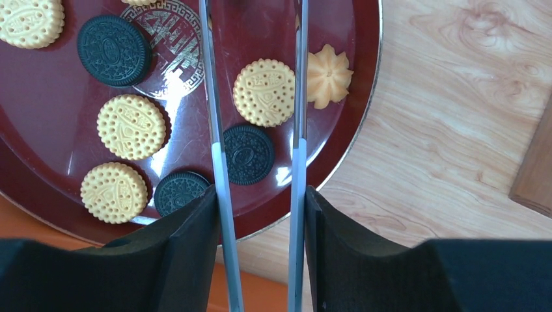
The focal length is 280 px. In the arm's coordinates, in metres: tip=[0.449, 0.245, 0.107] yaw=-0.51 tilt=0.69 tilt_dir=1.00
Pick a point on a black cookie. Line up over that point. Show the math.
Black cookie: pixel (248, 144)
Where the gripper would land: (261, 165)
Error right in the image: about -0.010 m
Error up in the image: about 0.015 m
Image right, in the arm's axes = (cos(yaw), sin(yaw)) = (cos(-0.51), sin(-0.51)) = (0.873, -0.488)
Image up, in the arm's axes = (-sin(yaw), cos(yaw)) = (0.488, 0.873)
Move = error right * image right + error up * image up = -0.010 * (0.873, -0.488) + 0.015 * (0.488, 0.873) = (-0.001, 0.018) m
Goal = tip + move = (0.449, 0.245) + (-0.001, 0.018) = (0.448, 0.263) m
Distance to move = sqrt((-0.001)^2 + 0.018^2) = 0.018 m
Lined up to begin with (within 0.02 m)? 0.018 < 0.02, so yes
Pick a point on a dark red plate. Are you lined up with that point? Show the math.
Dark red plate: pixel (52, 97)
Where the gripper would land: (261, 165)
Error right in the image: about -0.153 m
Error up in the image: about 0.050 m
Image right, in the arm's axes = (cos(yaw), sin(yaw)) = (cos(-0.51), sin(-0.51)) = (0.873, -0.488)
Image up, in the arm's axes = (-sin(yaw), cos(yaw)) = (0.488, 0.873)
Move = error right * image right + error up * image up = -0.153 * (0.873, -0.488) + 0.050 * (0.488, 0.873) = (-0.109, 0.118) m
Goal = tip + move = (0.449, 0.245) + (-0.109, 0.118) = (0.340, 0.363) m
Distance to move = sqrt((-0.109)^2 + 0.118^2) = 0.161 m
Lined up (within 0.02 m)? 0.161 >= 0.02, so no
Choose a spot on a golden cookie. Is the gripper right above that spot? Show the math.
Golden cookie: pixel (114, 190)
Where the gripper would land: (261, 165)
Error right in the image: about -0.112 m
Error up in the image: about -0.019 m
Image right, in the arm's axes = (cos(yaw), sin(yaw)) = (cos(-0.51), sin(-0.51)) = (0.873, -0.488)
Image up, in the arm's axes = (-sin(yaw), cos(yaw)) = (0.488, 0.873)
Move = error right * image right + error up * image up = -0.112 * (0.873, -0.488) + (-0.019) * (0.488, 0.873) = (-0.107, 0.038) m
Goal = tip + move = (0.449, 0.245) + (-0.107, 0.038) = (0.342, 0.283) m
Distance to move = sqrt((-0.107)^2 + 0.038^2) = 0.114 m
Lined up (within 0.02 m)? 0.114 >= 0.02, so no
